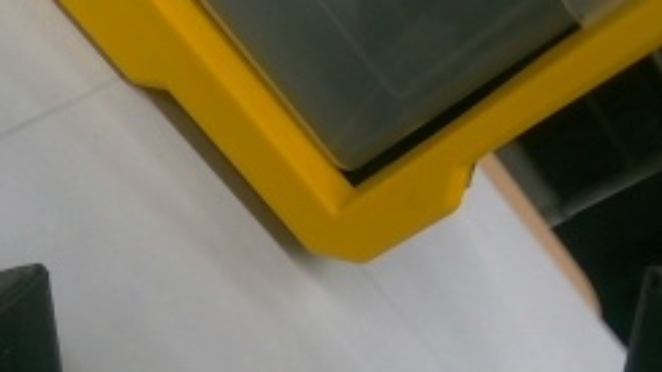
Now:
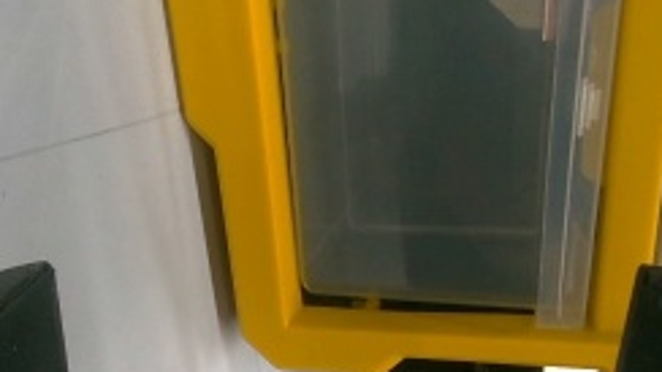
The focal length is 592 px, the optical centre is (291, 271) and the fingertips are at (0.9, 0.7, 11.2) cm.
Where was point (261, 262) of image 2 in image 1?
[274, 165]
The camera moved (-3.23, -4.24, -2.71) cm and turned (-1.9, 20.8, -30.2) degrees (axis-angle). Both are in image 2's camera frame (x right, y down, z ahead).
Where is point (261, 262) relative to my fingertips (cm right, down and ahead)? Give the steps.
Same point in image 1: (274, 165)
Lens distortion: small
Without the rotation = (274, 165) rotated by (1.9, -20.8, 30.2) degrees = (124, 86)
Shift in y = 86 - 262 = -176 px
Pixels from centre = 86 - 271 = -185 px
Depth = (focal length * move down - pixels from centre * move ahead) / shift = (592 * (-4.24) - (-185) * (-2.71)) / (-176) = (-2510.08 - 501.35) / (-176) = -3011.43 / (-176) = 17.1 cm
Right of the camera = (x - centre x) * depth / focal length = (261 - 291) * 17.1 / 592 = -0.9 cm
Down from the camera = (y - centre y) * depth / focal length = (262 - 271) * 17.1 / 592 = -0.3 cm
From the fingertips = (right, down, depth) - fingertips = (-0.9, -0.3, 17.1) - (0.9, 0.7, 11.2) = (-1.8, -1.0, 5.9) cm
Between the fingers? no
